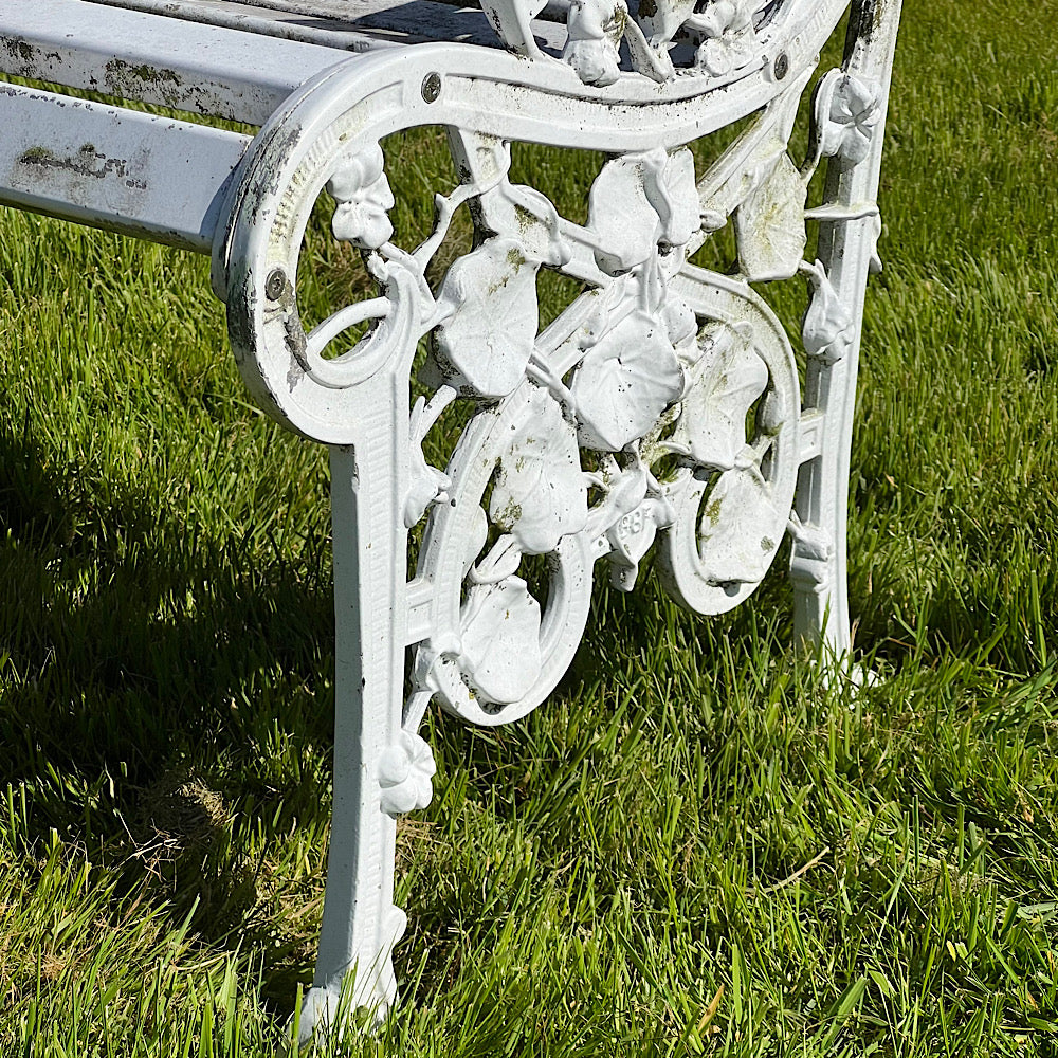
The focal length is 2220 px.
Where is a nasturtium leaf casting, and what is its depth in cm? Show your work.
Position in the image: (540, 477)
Opposite edges: (535, 553), (546, 390)
Apparent size = sqrt((546 - 535)**2 + (553 - 390)**2) = 163 px
True size ~ 9.4 cm
Depth = focal length * true size / apparent size = 2220 * 9.4 / 163 = 128.0 cm
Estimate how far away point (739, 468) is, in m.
1.482
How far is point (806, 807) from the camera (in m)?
1.533
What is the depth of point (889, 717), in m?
1.605
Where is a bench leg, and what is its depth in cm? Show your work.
Position in the image: (363, 733)
Opposite edges: (336, 1024), (384, 400)
Apparent size = sqrt((384 - 336)**2 + (1024 - 400)**2) = 626 px
True size ~ 34.0 cm
Depth = focal length * true size / apparent size = 2220 * 34.0 / 626 = 120.6 cm
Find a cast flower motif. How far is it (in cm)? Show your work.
Position in the image: (362, 199)
Opposite edges: (361, 150), (364, 249)
Apparent size = sqrt((364 - 361)**2 + (249 - 150)**2) = 99 px
True size ~ 4.8 cm
Depth = focal length * true size / apparent size = 2220 * 4.8 / 99 = 107.6 cm
